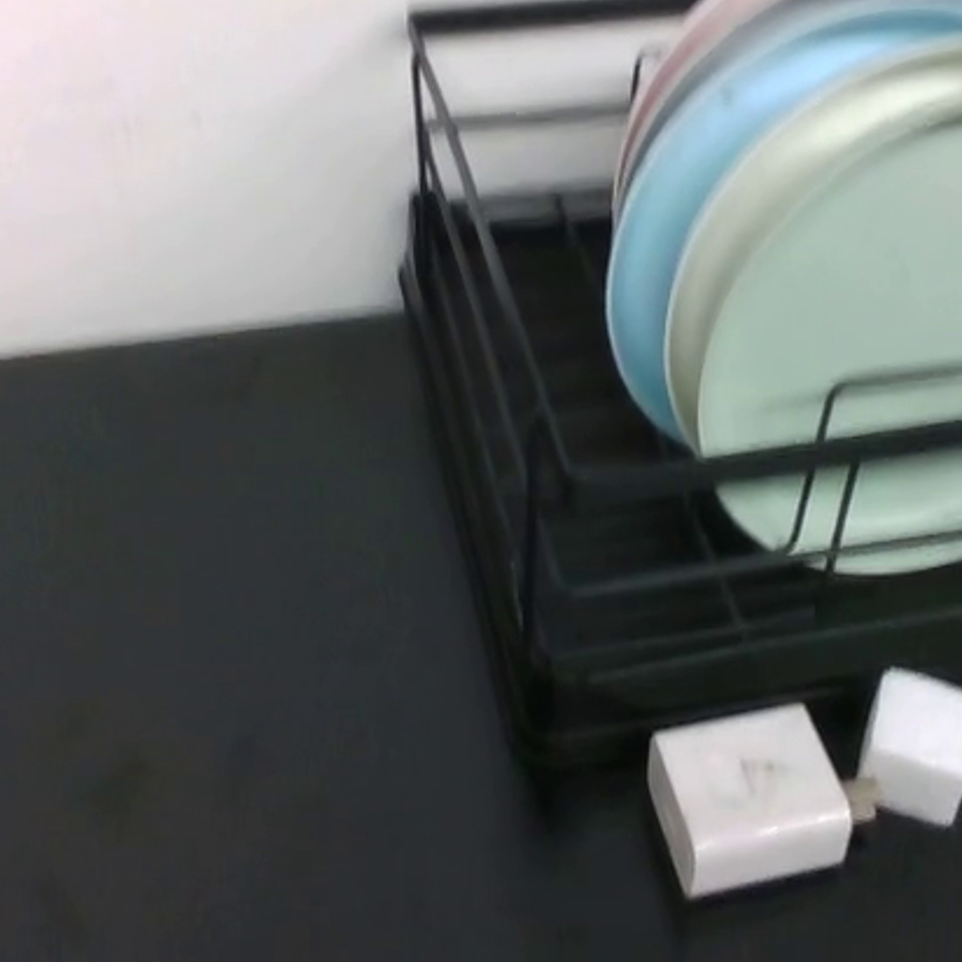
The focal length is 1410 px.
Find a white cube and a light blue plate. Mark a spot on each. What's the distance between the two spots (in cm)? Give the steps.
White cube: pixel (921, 746), depth ≈ 47.8 cm
Light blue plate: pixel (837, 40), depth ≈ 49.7 cm
Offset across the image ≈ 24.5 cm
Depth offset = 49.7 - 47.8 = 1.9 cm
Distance = √(offset across the image² + depth offset²) = √(24.5² + 1.9²) = 24.6 cm
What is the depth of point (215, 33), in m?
0.660
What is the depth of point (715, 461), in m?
0.429
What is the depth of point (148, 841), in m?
0.475
